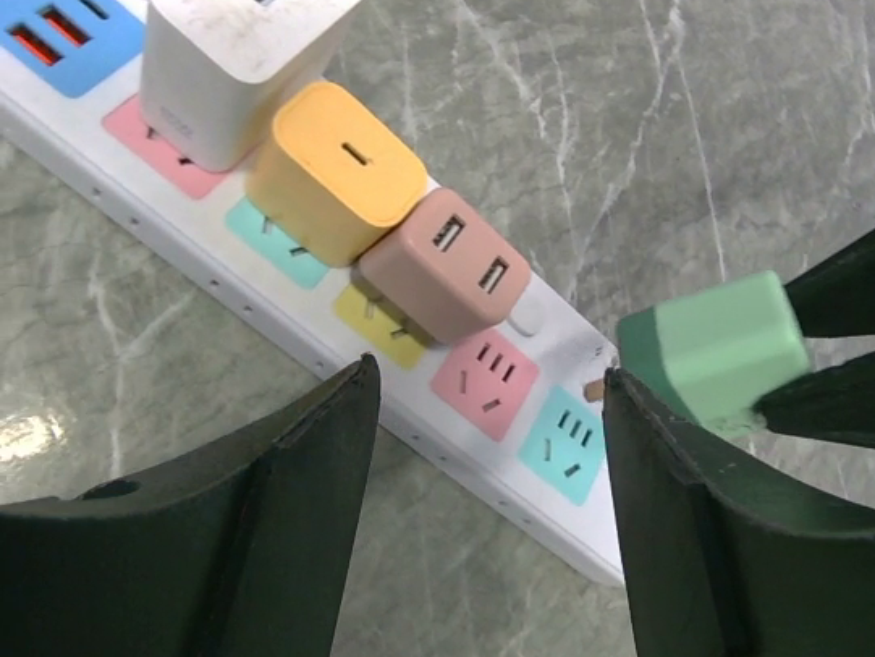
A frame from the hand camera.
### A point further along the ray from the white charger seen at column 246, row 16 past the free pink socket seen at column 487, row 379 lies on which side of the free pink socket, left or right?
Right

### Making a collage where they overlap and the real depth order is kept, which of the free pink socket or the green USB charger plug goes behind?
The free pink socket

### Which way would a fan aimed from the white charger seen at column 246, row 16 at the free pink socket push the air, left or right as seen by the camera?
Right

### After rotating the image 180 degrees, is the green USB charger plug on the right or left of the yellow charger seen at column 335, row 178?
Left

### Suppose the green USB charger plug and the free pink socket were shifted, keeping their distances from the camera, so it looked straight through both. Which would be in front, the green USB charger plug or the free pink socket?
The green USB charger plug

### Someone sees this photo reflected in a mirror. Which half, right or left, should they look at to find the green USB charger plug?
Left

